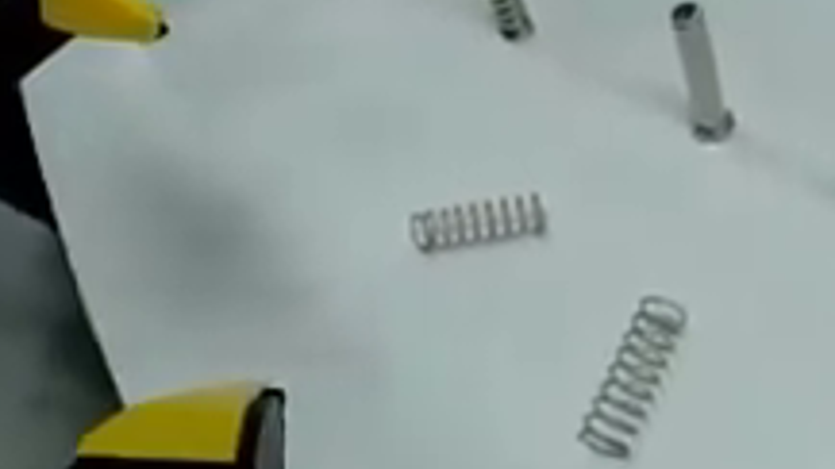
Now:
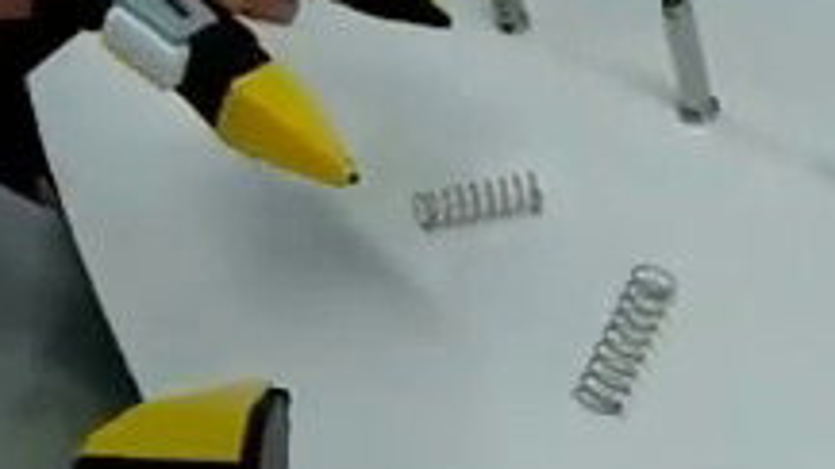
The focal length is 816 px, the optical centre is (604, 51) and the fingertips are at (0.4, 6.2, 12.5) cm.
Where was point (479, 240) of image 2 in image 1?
[480, 264]
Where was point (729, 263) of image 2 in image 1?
[743, 292]
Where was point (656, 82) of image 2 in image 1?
[667, 96]
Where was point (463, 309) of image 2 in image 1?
[464, 338]
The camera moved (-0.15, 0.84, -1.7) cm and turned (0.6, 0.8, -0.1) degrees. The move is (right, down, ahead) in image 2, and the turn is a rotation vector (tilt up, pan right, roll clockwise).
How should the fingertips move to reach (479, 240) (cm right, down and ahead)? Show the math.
Same point in image 1: (480, 264)
Lens distortion: small
Corrected for the turn = (480, 264) rotated by (-0.6, -0.8, 0.1) degrees = (468, 273)
Disparity in y = 273 - 240 = 33 px
Pixels from centre = 273 - 51 = 222 px
Depth = (focal length × move down - pixels from centre × move ahead) / disparity = (816 × 0.84 - 222 × (-1.7)) / 33 = (685.44 - (-377.4)) / 33 = 1062.84 / 33 = 32.2 cm
Right of the camera ≈ -5.1 cm
Down from the camera ≈ 7.6 cm
From the fingertips = (right, down, depth) - fingertips = (-5.1, 7.6, 32.2) - (0.4, 6.2, 12.5) = (-5.5, 1.4, 19.7) cm
Would the fingertips close on that exact spot? no
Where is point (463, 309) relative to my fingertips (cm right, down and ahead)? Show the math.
Same point in image 1: (464, 338)
Lens distortion: too large to triangulate
Depth ≈ 28.9 cm
Right of the camera ≈ -5.2 cm
Down from the camera ≈ 9.6 cm
From the fingertips = (right, down, depth) - fingertips = (-5.2, 9.6, 28.9) - (0.4, 6.2, 12.5) = (-5.6, 3.4, 16.4) cm
Would the fingertips close on that exact spot? no
